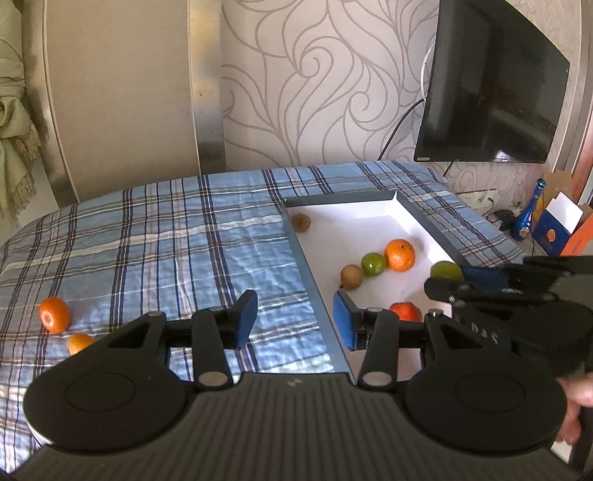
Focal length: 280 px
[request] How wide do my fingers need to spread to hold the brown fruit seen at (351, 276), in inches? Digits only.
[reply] 0.9
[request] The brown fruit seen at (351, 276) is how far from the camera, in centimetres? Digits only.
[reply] 26.9
